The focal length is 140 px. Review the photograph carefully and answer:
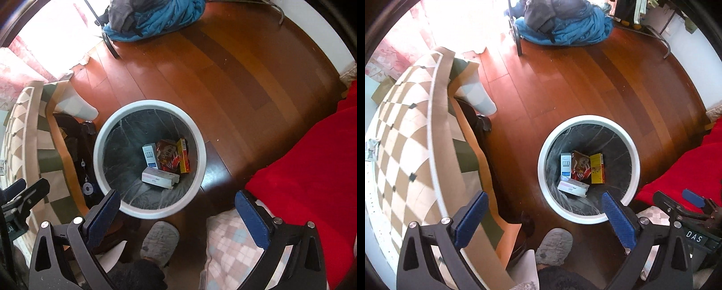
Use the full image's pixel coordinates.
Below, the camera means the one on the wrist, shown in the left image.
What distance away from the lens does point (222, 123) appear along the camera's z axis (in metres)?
0.52

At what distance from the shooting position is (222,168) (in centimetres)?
51.1

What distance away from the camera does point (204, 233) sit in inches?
19.63

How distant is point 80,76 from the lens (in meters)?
0.67

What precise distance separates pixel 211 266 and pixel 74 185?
40.2cm

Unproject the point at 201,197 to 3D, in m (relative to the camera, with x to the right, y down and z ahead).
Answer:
(0.098, 0.178, 0.514)

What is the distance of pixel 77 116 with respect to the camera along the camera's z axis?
1.638 ft

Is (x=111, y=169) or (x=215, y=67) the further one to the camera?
(x=215, y=67)

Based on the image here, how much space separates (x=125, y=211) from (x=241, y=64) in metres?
0.75

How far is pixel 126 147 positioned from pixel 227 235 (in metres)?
0.34

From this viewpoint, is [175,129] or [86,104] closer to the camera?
[175,129]

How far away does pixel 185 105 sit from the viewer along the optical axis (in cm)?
54.9

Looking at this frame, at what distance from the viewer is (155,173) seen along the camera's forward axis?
17.01 inches

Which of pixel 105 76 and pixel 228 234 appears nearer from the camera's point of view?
pixel 228 234

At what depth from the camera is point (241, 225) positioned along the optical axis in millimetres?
215

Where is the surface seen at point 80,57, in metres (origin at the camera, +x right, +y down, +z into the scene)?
(-0.679, -0.673, 0.617)

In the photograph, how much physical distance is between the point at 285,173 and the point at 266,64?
605mm
